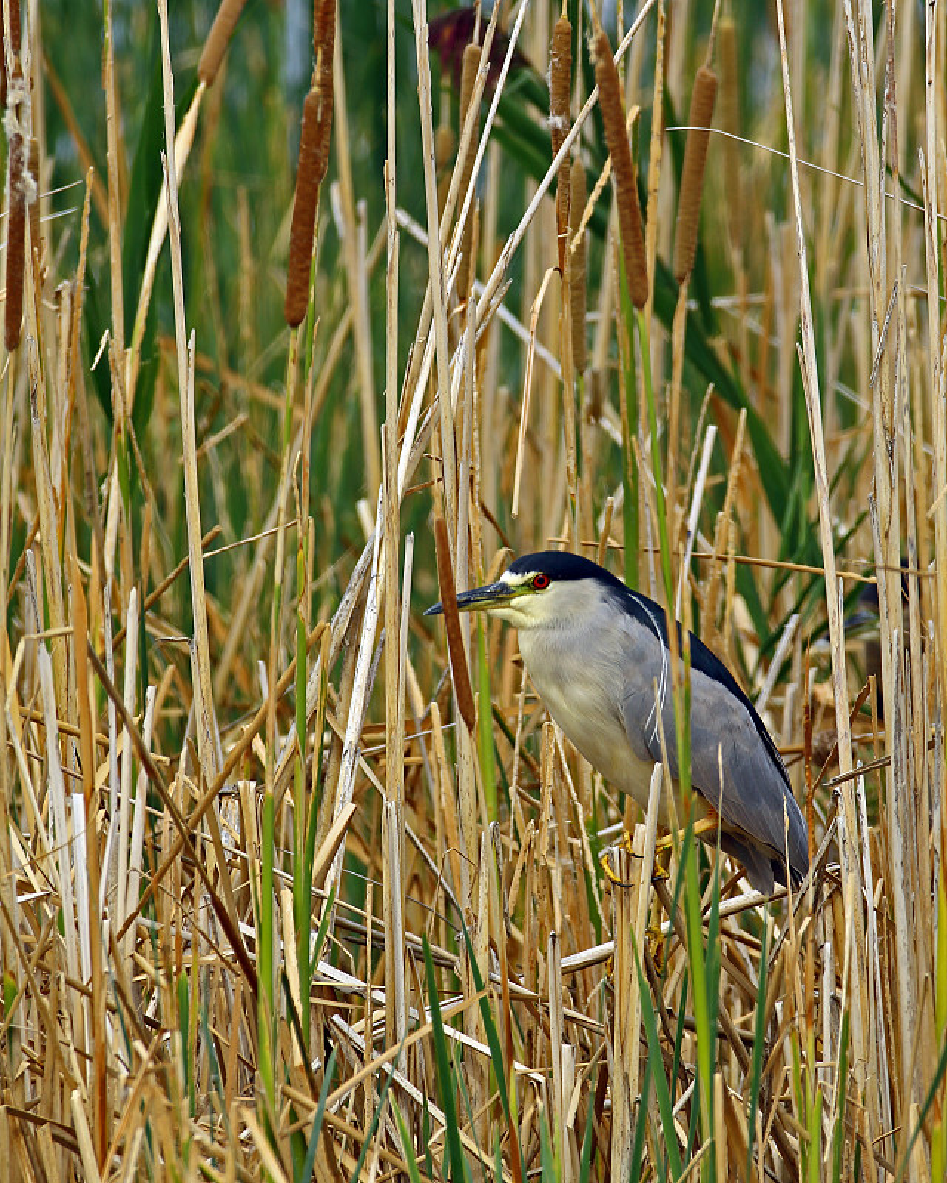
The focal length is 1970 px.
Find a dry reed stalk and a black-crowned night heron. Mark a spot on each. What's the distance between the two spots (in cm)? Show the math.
Dry reed stalk: pixel (830, 604), depth ~ 145.2 cm
Black-crowned night heron: pixel (620, 704), depth ~ 186.2 cm
Offset in the image plane ~ 15.8 cm
Depth offset = 186.2 - 145.2 = 41.0 cm
Straight-line distance = sqrt(offset in the image plane**2 + depth offset**2) = sqrt(15.8**2 + 41.0**2) = 43.9 cm
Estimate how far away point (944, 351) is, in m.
1.457
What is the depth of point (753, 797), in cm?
185.6
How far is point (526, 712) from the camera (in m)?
2.227
